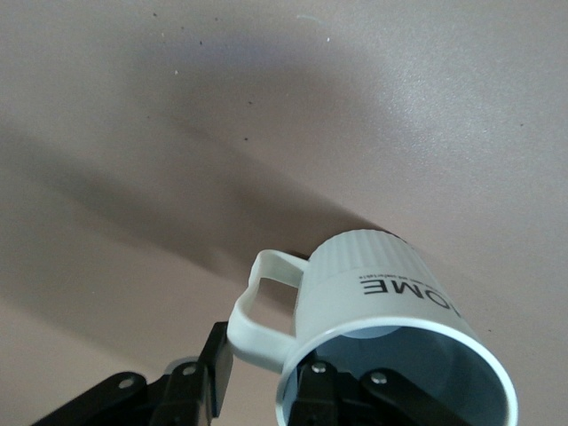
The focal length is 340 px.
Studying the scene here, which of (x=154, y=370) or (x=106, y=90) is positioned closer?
(x=106, y=90)

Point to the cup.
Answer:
(382, 297)

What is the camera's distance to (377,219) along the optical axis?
19.6 centimetres

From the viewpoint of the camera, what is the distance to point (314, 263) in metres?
0.19

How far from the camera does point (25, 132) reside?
0.20 meters

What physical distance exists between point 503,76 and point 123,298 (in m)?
0.26

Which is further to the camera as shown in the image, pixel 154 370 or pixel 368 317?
pixel 154 370

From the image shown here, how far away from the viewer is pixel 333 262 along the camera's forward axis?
0.553ft

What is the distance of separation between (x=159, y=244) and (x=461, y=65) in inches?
7.78

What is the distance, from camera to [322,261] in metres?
0.18

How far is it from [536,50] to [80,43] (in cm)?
22.8

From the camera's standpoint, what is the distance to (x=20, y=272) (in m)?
0.24

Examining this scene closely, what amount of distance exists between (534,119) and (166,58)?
18.9 cm

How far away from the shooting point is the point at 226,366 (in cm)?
14.7

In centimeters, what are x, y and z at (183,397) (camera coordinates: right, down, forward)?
(-3.0, 5.3, 9.9)

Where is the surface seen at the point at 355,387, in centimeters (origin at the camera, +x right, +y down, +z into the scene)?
(2.3, 5.7, 11.3)

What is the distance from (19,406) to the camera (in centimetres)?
29.8

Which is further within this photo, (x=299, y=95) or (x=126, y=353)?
(x=126, y=353)
